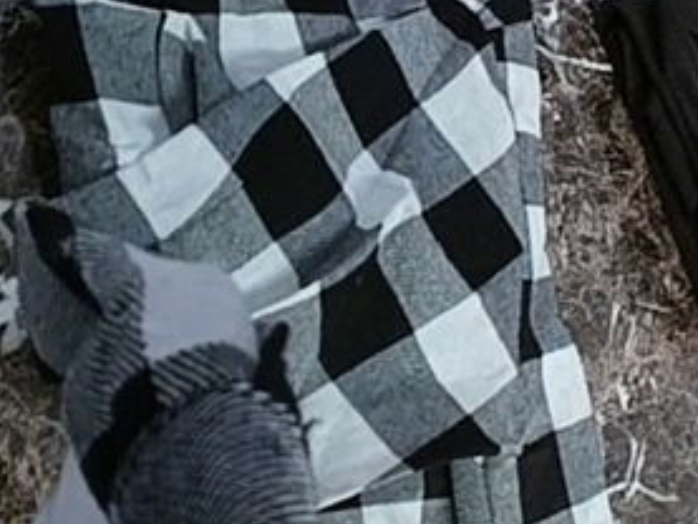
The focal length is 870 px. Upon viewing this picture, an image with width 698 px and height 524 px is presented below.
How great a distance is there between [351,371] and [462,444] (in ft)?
0.172

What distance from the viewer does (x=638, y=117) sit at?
0.517 metres

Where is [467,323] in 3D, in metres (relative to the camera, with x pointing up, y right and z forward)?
(-0.026, 0.049, 0.355)

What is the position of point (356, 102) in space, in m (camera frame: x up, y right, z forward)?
(0.068, 0.004, 0.365)

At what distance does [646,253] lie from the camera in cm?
49.6

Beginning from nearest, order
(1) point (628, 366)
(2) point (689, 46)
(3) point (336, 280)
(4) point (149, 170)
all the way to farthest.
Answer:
(4) point (149, 170) < (3) point (336, 280) < (1) point (628, 366) < (2) point (689, 46)

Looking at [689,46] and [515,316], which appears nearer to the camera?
[515,316]

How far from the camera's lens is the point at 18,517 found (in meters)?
0.261

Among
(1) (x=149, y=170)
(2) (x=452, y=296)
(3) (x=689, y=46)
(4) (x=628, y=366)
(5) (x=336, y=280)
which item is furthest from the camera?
(3) (x=689, y=46)

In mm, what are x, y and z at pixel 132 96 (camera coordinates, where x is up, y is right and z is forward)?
(57, -75, 289)

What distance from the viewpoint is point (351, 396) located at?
32.7 cm

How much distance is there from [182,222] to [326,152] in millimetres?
72

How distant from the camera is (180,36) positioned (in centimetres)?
31.0

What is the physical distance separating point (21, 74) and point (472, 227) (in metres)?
0.199

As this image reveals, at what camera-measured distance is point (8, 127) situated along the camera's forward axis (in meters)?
0.287

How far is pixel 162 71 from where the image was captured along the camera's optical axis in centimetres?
30.2

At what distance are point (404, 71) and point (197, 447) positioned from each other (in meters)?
0.328

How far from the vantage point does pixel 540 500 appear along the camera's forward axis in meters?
0.366

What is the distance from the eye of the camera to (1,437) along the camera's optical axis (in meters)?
0.263

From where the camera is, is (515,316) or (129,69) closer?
(129,69)

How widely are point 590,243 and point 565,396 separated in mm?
105

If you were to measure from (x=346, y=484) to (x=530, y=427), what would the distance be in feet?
0.327

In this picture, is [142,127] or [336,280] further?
[336,280]
